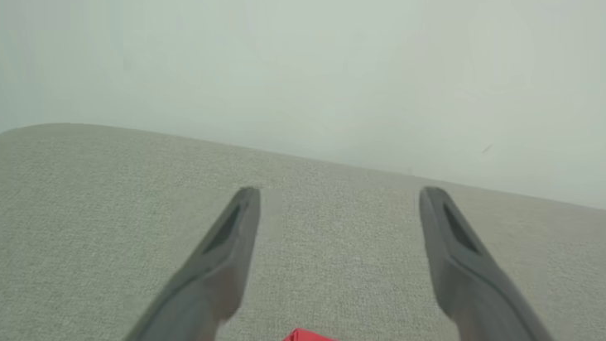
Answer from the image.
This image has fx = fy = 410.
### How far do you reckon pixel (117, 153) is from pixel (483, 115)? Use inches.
Approximately 20.7 in.

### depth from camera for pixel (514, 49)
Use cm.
About 57.8 cm from the camera.

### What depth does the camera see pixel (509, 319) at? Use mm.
Depth: 66 mm.

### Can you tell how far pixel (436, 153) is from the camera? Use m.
It's about 0.659 m away.

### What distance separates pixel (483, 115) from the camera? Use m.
Roughly 0.627 m.

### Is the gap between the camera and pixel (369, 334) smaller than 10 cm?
no

